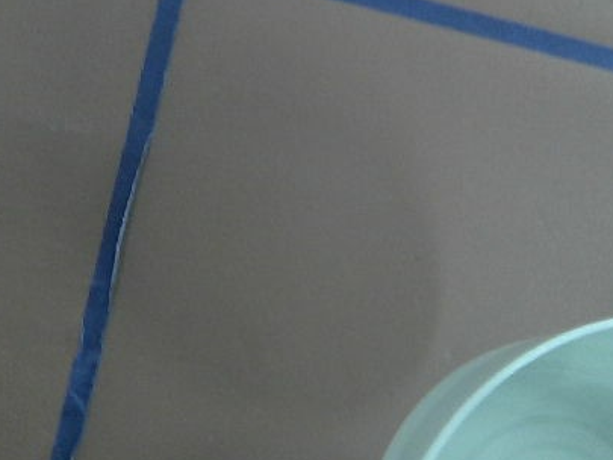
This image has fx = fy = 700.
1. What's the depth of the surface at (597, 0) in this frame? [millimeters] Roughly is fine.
299
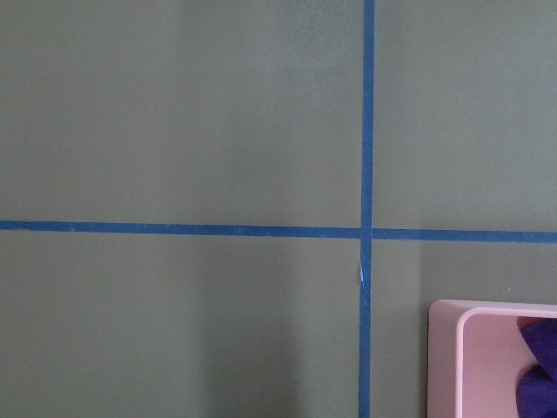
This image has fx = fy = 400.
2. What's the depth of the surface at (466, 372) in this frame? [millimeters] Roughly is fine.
359
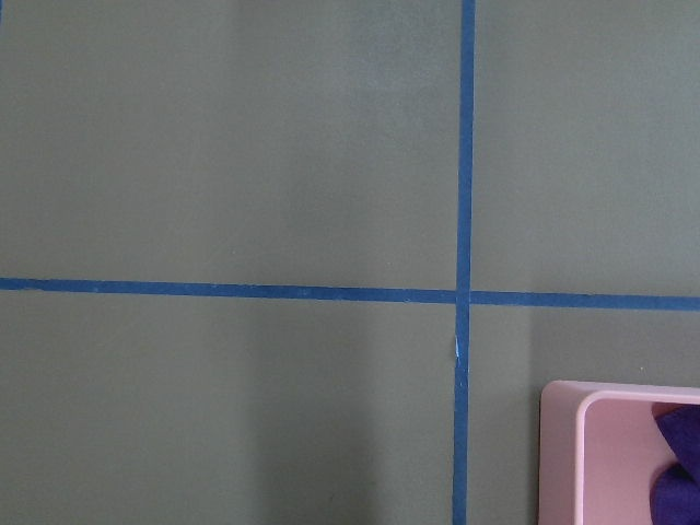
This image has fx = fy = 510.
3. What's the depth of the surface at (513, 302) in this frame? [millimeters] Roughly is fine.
377
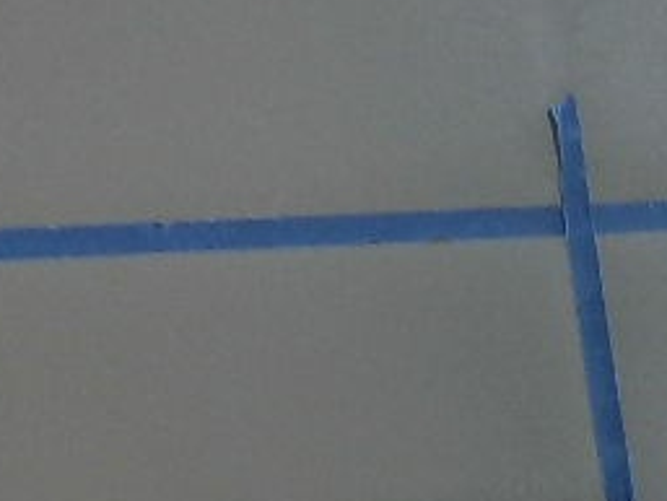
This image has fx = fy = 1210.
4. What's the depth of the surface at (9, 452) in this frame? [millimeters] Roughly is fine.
337
